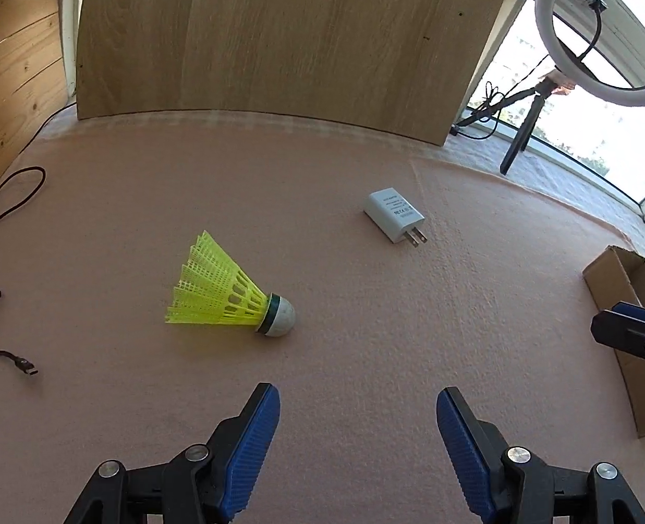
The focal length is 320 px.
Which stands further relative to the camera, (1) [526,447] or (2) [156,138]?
(2) [156,138]

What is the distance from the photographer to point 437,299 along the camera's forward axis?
259 millimetres

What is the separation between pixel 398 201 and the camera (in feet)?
0.954

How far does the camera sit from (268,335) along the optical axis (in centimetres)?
21.0

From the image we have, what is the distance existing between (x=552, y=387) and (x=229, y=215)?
334 mm

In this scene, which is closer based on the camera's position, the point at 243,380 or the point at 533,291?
the point at 243,380

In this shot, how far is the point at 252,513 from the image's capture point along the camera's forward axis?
0.137m

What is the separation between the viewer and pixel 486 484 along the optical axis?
55mm

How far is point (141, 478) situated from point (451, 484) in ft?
0.634

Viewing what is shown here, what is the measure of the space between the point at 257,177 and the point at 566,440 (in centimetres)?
38.8

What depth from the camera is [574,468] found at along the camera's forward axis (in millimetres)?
174

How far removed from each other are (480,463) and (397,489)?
0.132 metres

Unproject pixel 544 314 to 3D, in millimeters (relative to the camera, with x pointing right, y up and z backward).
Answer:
(234, -50, -277)

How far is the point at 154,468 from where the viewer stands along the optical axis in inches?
2.62

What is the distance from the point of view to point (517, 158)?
1.700 ft

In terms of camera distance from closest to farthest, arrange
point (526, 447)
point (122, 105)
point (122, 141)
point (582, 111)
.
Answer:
point (526, 447) < point (122, 141) < point (122, 105) < point (582, 111)

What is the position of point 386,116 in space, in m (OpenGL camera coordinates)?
(0.082, 0.205, -0.409)

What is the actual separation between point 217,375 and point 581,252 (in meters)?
0.510

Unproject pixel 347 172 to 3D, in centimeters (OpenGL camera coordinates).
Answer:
(2.6, 9.9, -34.2)

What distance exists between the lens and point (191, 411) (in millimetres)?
168

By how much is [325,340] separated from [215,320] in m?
0.077

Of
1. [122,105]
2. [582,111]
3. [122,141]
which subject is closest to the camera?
[122,141]

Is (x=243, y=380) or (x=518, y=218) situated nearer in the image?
(x=243, y=380)
